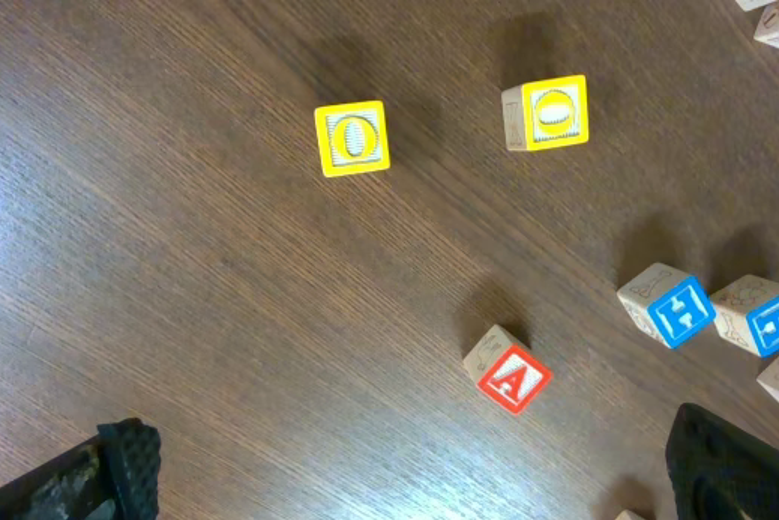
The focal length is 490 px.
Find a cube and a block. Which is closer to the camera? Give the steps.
Cube: at (662, 298), depth ≈ 25.0 cm
Block: at (545, 104), depth ≈ 22.0 cm
Depths: 22.0 < 25.0
Answer: block
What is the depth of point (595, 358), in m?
0.288
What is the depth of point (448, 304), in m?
0.271
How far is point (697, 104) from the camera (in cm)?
25.8
